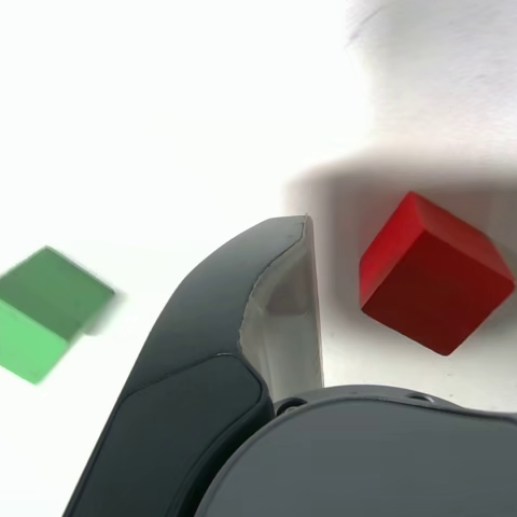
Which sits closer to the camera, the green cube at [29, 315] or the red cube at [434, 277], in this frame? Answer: red cube
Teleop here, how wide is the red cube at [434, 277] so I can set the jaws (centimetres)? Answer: 5.4
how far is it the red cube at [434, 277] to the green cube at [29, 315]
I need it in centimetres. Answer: 16.7
